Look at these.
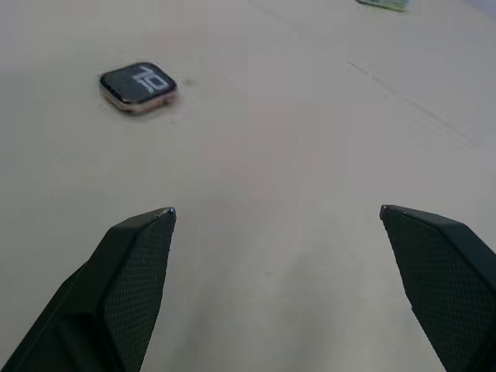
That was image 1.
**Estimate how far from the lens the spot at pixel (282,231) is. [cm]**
It's roughly 15.2 centimeters from the lens.

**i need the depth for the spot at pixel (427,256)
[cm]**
Roughly 7.6 centimeters.

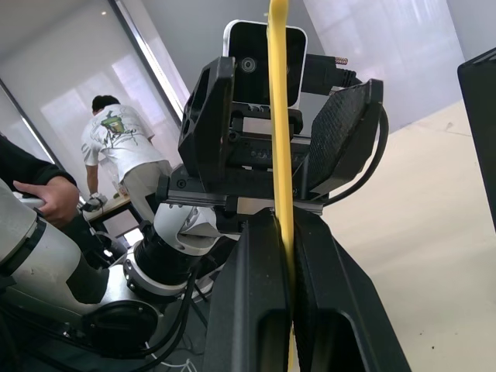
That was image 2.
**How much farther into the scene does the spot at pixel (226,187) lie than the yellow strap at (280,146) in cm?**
Something like 5.5 centimeters.

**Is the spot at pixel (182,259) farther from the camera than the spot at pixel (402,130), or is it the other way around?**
The farther one is the spot at pixel (402,130).

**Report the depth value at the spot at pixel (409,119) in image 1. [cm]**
It's 25.0 centimeters away.

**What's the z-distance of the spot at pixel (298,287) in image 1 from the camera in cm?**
13.7 centimeters or so.

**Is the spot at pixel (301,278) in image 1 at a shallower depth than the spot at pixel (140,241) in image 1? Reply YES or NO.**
NO

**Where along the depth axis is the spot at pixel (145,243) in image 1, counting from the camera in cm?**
Its depth is about 7.5 centimeters.

